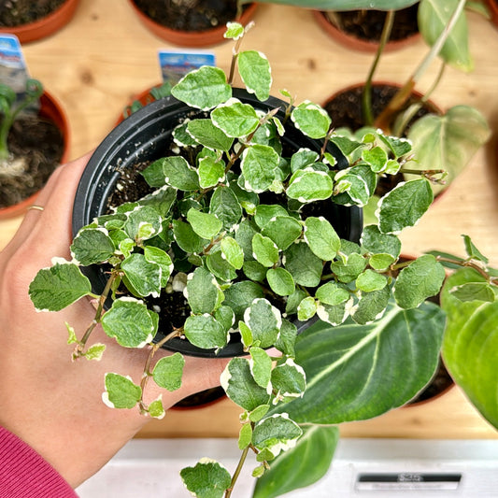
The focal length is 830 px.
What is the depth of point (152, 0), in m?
0.73
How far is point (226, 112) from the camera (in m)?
0.43
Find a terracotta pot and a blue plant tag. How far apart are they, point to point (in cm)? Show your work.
Terracotta pot: pixel (359, 41), depth ≈ 70.5 cm
Blue plant tag: pixel (182, 64), depth ≈ 63.2 cm
Offset in the image plane ≈ 14.9 cm
Depth offset = 70.5 − 63.2 = 7.3 cm
Straight-line distance = √(offset in the image plane² + depth offset²) = √(14.9² + 7.3²) = 16.6 cm
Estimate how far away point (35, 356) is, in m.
0.52
